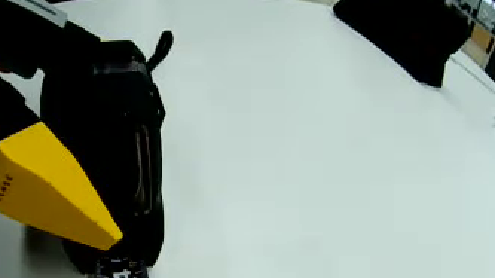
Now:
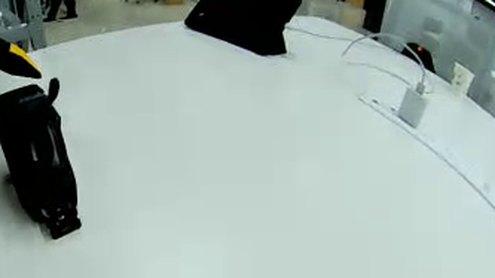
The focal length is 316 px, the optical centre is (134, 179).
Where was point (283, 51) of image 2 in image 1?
[438, 84]
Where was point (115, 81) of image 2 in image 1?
[246, 57]
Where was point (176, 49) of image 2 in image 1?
[319, 38]
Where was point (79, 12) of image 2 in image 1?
out of view
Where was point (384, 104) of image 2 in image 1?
out of view
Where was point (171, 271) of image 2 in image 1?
out of view
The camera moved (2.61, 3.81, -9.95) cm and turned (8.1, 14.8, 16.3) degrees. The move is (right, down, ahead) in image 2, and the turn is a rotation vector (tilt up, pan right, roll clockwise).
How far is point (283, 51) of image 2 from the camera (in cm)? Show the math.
Match in image 1: (438, 84)
Lens distortion: too large to triangulate
Depth ≈ 46.0 cm
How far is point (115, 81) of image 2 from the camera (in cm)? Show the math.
Match in image 1: (246, 57)
Lens distortion: too large to triangulate
Depth ≈ 38.2 cm
